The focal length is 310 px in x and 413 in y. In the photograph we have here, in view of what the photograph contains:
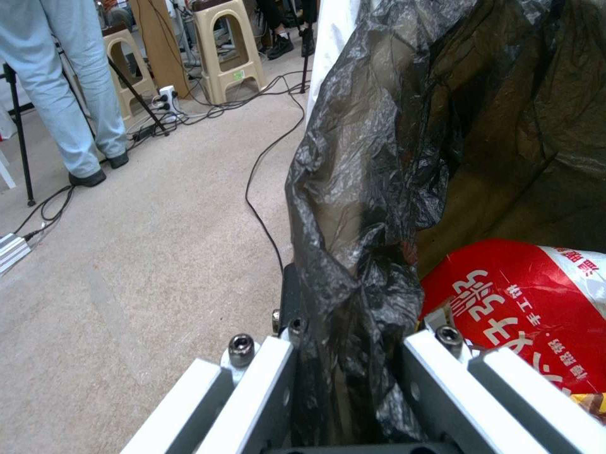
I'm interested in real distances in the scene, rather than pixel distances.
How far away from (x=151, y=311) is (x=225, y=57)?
1.389m

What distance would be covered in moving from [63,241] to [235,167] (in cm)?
64.3

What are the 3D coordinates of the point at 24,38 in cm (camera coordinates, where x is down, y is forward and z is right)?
(-54.2, 116.6, -106.2)

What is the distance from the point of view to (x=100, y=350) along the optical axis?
0.721 metres

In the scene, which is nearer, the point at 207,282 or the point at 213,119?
the point at 207,282

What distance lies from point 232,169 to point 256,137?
22.0 centimetres

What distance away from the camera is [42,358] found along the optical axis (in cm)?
73.4

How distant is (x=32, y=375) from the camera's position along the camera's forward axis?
70.3 cm

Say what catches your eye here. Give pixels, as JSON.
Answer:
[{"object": "black bag", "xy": [353, 208]}, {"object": "red-and-white pack", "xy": [523, 303]}]

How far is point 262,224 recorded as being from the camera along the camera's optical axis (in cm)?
93.1

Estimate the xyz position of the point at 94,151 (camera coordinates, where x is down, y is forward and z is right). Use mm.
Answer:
(-262, 1381, -946)

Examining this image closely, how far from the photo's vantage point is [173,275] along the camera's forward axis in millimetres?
855

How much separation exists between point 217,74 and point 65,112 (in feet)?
2.454

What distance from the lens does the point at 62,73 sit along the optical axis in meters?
1.278

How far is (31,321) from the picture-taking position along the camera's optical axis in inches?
32.69

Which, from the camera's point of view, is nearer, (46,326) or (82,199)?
(46,326)

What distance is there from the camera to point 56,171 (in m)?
1.566

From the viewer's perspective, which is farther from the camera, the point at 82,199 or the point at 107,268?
the point at 82,199
